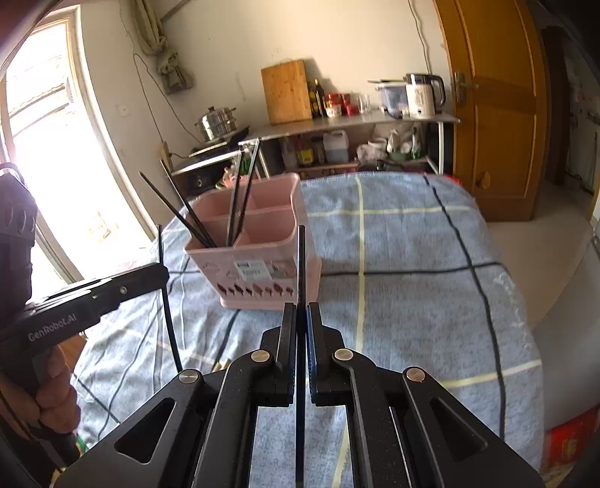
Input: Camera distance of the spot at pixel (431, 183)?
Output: Depth: 0.432 metres.
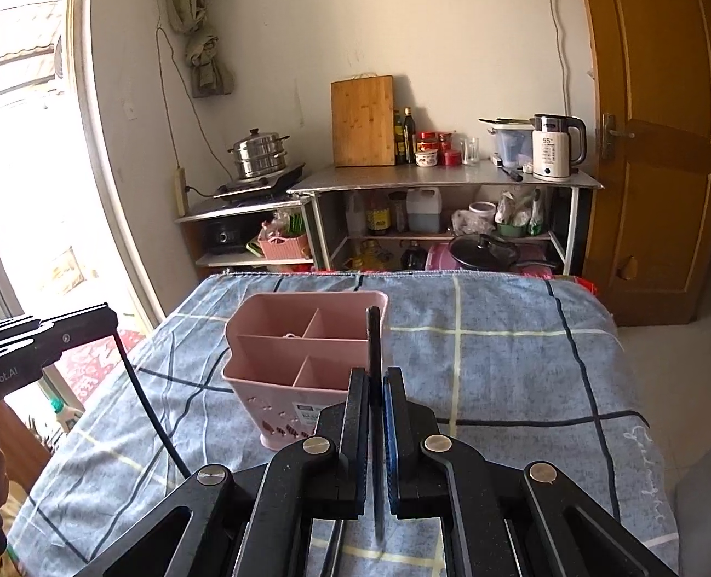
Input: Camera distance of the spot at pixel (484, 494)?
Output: Depth: 0.056 metres.
